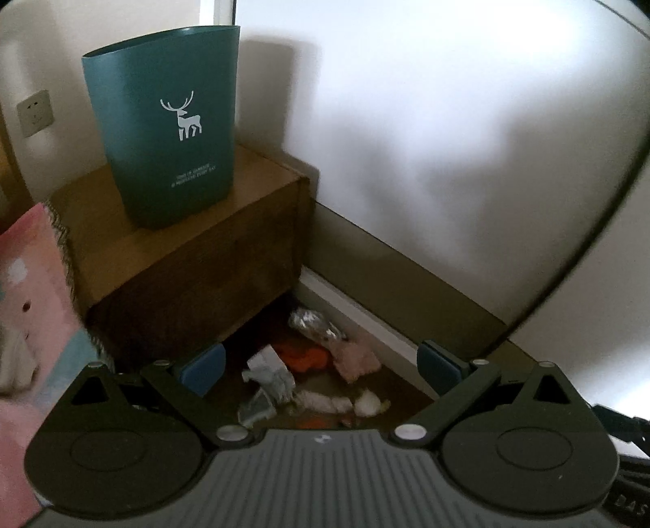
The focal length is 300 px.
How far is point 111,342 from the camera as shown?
1.330ft

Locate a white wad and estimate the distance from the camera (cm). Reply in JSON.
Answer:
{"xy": [325, 402], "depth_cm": 75.0}

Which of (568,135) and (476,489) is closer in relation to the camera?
(476,489)

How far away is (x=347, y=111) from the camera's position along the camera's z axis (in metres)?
0.534

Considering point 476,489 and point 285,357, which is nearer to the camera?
point 476,489

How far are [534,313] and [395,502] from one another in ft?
1.867

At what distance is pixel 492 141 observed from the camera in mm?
396

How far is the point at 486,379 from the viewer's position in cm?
8.2

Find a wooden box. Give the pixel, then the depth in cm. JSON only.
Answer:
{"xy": [183, 252], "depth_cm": 45.4}

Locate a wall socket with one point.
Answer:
(35, 114)

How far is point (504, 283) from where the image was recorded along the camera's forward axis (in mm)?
514

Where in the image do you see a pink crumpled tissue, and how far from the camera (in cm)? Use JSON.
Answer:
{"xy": [356, 360], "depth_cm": 78.8}

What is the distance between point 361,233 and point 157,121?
0.495 meters

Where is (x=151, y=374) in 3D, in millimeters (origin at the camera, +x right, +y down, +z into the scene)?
(-57, 33, 83)

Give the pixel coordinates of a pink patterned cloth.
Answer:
(33, 284)

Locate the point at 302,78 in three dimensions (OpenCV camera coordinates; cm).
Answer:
(-5.5, -41.1, 54.6)

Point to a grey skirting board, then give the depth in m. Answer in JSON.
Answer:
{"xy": [398, 276], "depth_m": 0.692}

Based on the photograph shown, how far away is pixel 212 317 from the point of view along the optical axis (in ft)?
2.070

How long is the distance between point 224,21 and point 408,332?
3.140 ft

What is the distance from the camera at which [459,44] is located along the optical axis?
0.334 meters

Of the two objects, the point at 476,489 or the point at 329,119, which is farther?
the point at 329,119

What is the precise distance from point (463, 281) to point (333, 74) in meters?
0.489

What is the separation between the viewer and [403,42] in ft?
1.265
